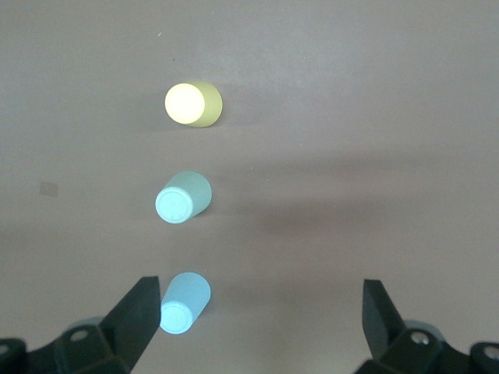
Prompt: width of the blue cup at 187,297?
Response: 6.3 cm

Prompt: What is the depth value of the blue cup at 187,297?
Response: 54.6 cm

